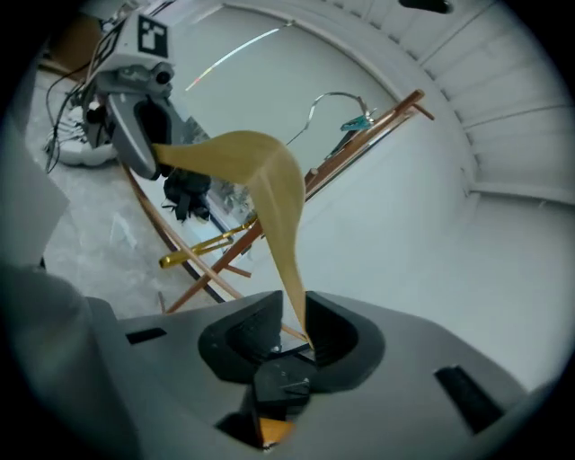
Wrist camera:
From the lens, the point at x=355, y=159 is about 99 centimetres away.
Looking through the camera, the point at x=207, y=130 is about 104 centimetres away.
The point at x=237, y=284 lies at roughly 102 centimetres from the camera.
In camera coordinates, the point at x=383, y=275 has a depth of 95 centimetres.
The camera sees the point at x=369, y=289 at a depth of 98 centimetres.
